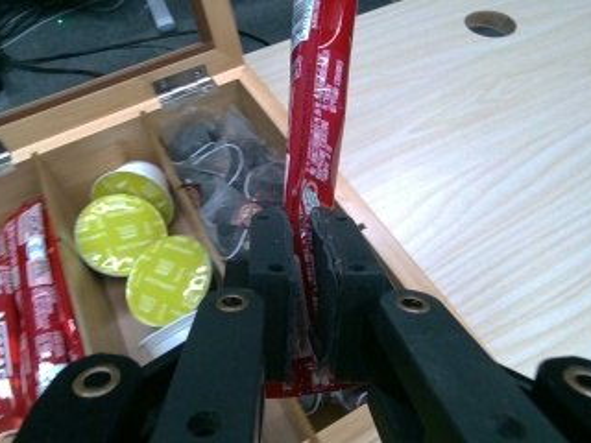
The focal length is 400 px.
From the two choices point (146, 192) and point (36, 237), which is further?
point (146, 192)

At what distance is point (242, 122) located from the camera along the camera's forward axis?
256 mm

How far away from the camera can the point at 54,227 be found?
0.666 ft

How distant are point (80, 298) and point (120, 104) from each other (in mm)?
131

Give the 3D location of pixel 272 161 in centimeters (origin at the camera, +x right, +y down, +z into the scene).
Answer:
(-1.5, -3.7, 25.0)

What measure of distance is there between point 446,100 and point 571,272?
0.17m

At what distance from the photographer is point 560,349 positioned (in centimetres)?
24.5

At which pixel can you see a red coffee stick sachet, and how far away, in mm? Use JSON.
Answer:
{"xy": [316, 119], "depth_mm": 110}

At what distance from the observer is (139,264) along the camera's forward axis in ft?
0.75

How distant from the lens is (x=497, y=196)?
30.7 cm

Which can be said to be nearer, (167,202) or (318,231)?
(318,231)

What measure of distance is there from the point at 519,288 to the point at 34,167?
1.033ft

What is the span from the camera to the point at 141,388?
60mm

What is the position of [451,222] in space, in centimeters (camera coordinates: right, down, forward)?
(11.0, 0.1, 29.4)

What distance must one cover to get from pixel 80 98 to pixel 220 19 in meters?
0.10

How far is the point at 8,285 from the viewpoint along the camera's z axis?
0.641 ft

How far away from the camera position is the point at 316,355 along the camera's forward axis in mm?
92

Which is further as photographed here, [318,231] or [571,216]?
[571,216]
